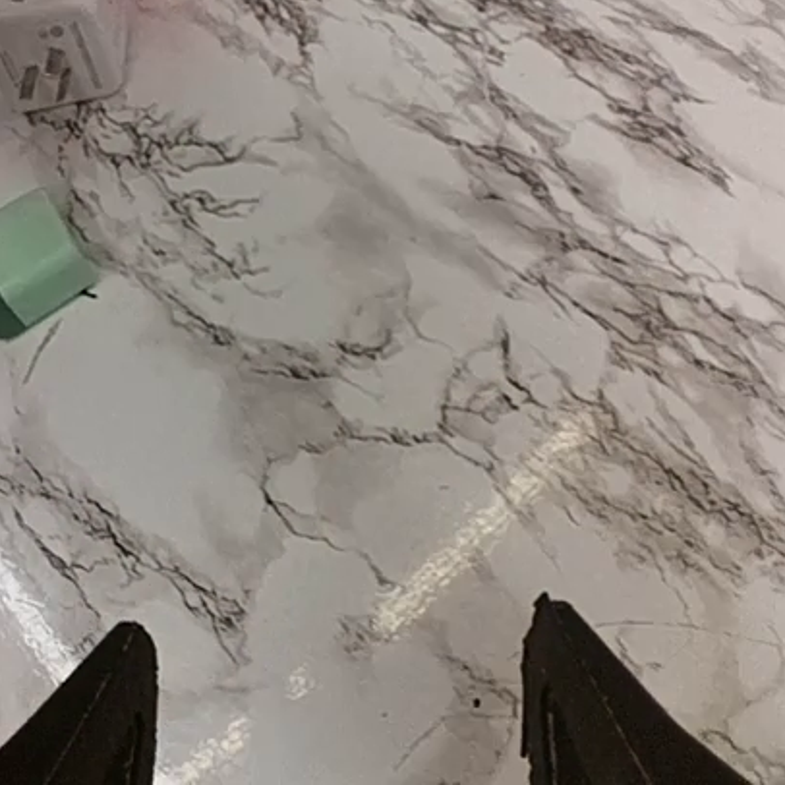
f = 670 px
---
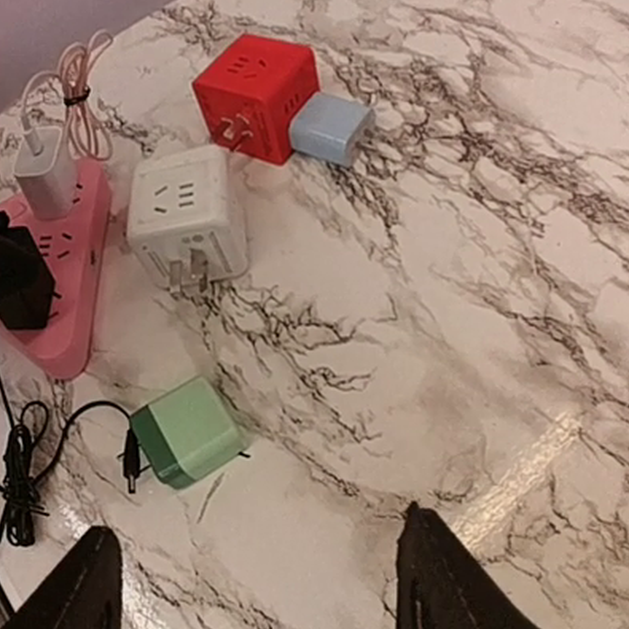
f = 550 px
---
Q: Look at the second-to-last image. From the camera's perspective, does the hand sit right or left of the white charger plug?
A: right
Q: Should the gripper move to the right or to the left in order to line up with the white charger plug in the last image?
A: left
